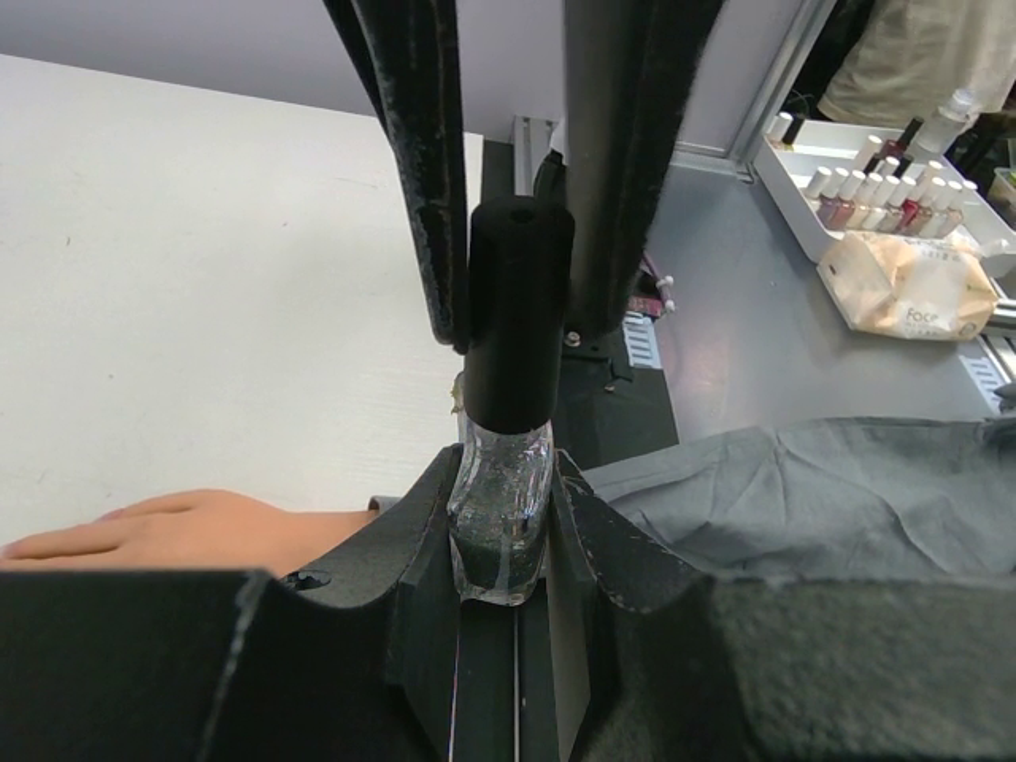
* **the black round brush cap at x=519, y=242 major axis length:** 39 millimetres
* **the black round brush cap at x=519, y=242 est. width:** 14 millimetres
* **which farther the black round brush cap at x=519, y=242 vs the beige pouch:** the beige pouch
